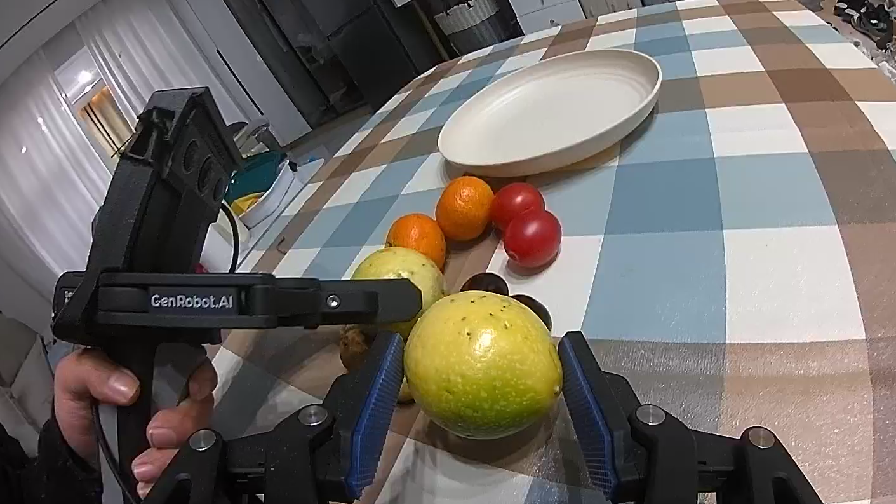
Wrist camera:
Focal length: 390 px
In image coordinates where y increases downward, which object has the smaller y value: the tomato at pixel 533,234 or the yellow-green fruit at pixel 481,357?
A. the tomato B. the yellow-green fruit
A.
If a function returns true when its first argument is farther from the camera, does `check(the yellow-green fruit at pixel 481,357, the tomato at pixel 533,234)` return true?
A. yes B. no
B.
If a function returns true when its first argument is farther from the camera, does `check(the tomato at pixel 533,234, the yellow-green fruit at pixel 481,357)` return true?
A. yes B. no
A.
